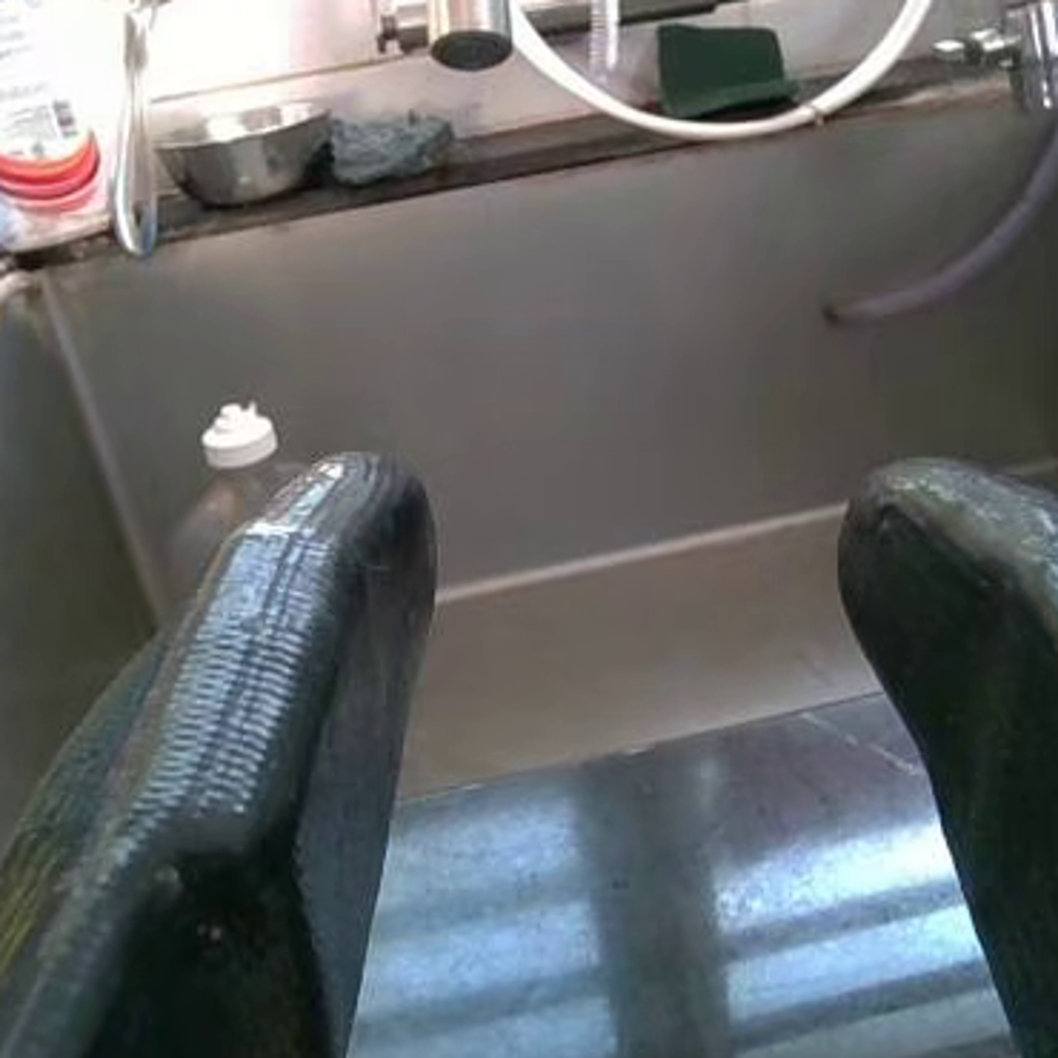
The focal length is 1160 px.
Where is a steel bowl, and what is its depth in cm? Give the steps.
Position in the image: (241, 155)
Edge pixels: (167, 169), (328, 143)
Size in pixels = sqrt((328 - 167)^2 + (169 - 143)^2) = 163 px
Actual size: about 7.3 cm
Depth = focal length * actual size / size in pixels = 1160 * 7.3 / 163 = 52.0 cm
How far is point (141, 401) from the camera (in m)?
0.55
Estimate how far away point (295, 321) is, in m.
0.54
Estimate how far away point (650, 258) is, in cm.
55.9
